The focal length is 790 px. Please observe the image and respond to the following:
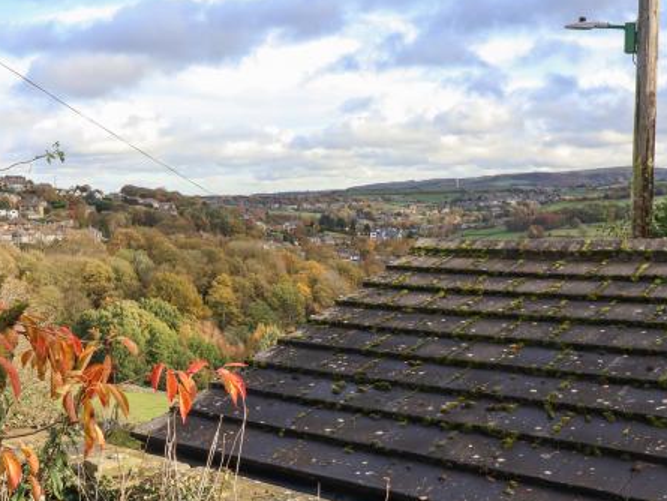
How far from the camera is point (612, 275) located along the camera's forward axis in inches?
211

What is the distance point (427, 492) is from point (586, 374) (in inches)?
46.5

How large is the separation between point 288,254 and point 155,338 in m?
17.7

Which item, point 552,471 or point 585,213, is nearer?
point 552,471

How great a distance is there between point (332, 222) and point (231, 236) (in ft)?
30.0

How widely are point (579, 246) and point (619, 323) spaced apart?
1.31 meters

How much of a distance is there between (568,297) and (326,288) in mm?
44538

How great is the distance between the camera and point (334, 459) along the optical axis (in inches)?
156

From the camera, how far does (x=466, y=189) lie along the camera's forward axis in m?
38.8

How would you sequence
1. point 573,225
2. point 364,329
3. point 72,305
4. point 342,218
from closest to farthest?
point 364,329 → point 573,225 → point 72,305 → point 342,218

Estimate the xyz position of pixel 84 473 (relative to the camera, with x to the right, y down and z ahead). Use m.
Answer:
(-1.26, 1.13, 3.89)

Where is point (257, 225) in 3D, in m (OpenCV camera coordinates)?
(-5.24, -1.68, 54.05)

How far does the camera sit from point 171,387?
270 centimetres

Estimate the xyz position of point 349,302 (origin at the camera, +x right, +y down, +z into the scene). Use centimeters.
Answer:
(12, 38, 582)

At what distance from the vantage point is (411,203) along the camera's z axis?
129 feet

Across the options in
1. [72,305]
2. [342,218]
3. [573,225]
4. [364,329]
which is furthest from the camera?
[342,218]

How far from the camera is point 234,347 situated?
151 feet

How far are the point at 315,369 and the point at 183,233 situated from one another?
158 ft

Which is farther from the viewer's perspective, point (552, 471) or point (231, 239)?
point (231, 239)

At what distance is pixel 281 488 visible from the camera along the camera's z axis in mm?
3828

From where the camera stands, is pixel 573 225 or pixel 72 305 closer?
pixel 573 225

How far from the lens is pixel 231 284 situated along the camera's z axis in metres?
49.3

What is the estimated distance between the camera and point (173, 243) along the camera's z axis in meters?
50.2
